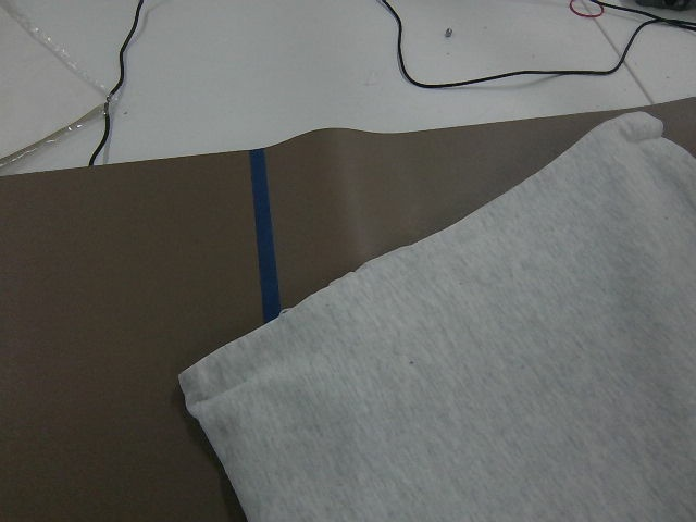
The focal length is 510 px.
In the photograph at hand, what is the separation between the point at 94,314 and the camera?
281mm

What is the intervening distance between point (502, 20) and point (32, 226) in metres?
0.544

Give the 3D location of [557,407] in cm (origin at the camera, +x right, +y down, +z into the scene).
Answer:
(10.5, 7.2, 25.6)

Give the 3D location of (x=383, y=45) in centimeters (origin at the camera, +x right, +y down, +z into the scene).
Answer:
(3.9, -24.7, 57.1)

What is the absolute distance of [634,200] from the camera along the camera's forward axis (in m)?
0.304

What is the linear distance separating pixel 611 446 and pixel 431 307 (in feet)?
0.360

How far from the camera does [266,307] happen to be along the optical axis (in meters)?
0.285

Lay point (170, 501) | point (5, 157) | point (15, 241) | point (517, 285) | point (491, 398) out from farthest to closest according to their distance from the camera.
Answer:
1. point (5, 157)
2. point (15, 241)
3. point (517, 285)
4. point (491, 398)
5. point (170, 501)

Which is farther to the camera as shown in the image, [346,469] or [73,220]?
[73,220]

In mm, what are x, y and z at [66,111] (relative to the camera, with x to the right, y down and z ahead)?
(-281, -152, 503)

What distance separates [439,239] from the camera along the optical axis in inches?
11.06

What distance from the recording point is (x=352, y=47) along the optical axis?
568 millimetres

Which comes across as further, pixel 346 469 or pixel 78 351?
pixel 78 351

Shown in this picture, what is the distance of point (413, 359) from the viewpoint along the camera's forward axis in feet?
0.844

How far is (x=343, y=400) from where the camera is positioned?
0.814 feet

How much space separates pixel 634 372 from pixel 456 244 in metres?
0.115

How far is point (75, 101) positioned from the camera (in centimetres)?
51.1

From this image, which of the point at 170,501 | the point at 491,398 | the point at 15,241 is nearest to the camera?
the point at 170,501

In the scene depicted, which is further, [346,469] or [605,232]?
[605,232]

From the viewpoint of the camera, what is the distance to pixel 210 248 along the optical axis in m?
0.304

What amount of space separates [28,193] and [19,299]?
0.079m

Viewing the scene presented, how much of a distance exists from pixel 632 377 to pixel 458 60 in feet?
1.351

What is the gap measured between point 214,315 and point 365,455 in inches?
4.38
